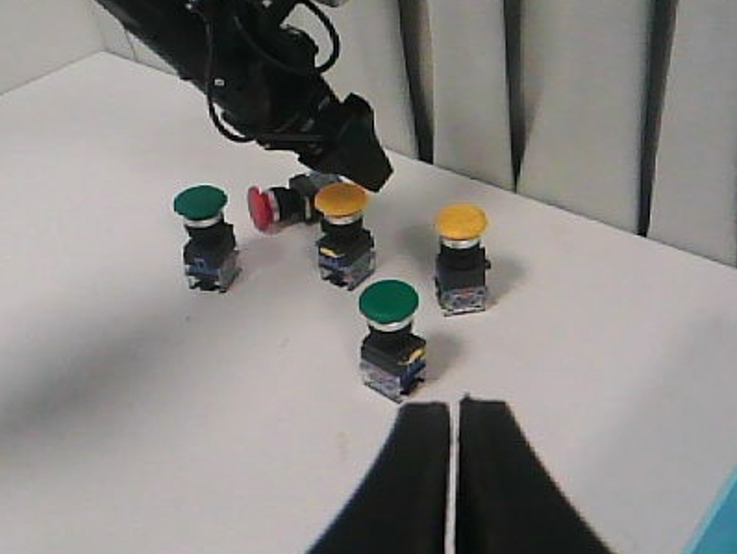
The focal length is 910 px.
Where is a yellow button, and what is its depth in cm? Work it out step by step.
Pixel: (462, 221)
Opposite edges: (436, 222), (486, 222)
Size in the image = 486 - 436 = 50 px
Actual size ≈ 3.5 cm
Depth = focal length · actual size / size in the image = 910 · 3.5 / 50 = 63.7 cm
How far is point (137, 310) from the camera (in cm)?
68.7
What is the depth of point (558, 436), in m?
0.587
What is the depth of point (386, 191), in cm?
81.1
